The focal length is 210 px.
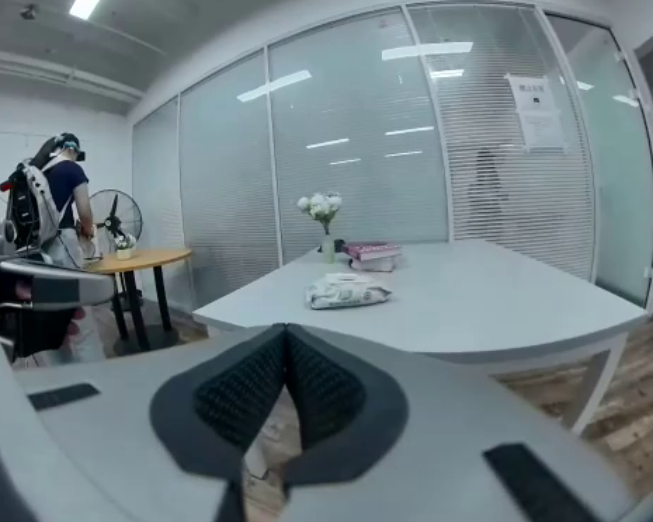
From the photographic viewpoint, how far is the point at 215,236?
65.65 inches

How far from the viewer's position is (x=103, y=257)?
3.777ft

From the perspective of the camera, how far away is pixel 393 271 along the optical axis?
0.762m

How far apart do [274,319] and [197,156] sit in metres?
1.865

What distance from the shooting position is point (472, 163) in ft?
3.454

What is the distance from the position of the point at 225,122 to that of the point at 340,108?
39.31 inches

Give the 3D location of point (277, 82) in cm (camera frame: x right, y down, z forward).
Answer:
(-32.4, -133.8, 121.5)

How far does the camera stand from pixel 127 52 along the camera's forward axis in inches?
50.91

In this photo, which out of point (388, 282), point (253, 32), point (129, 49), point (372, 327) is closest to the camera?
point (372, 327)

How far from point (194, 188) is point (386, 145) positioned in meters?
1.670

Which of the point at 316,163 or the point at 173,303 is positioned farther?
the point at 173,303

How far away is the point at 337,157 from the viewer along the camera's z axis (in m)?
1.254

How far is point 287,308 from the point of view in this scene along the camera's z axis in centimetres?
51.8

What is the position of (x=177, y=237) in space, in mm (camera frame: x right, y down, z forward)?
(-1512, -194, 1831)

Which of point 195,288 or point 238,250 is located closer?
point 238,250

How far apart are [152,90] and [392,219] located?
319.0cm

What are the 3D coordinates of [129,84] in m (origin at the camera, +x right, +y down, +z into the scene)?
(-2.897, -2.587, 1.636)

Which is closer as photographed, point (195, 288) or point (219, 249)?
point (219, 249)

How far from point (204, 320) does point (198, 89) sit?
223.9 centimetres

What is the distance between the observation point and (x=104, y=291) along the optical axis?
131mm

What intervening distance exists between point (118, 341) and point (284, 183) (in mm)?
1949

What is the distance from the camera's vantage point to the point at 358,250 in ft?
2.551

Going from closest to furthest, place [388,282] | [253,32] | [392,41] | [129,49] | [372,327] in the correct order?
1. [372,327]
2. [388,282]
3. [392,41]
4. [253,32]
5. [129,49]
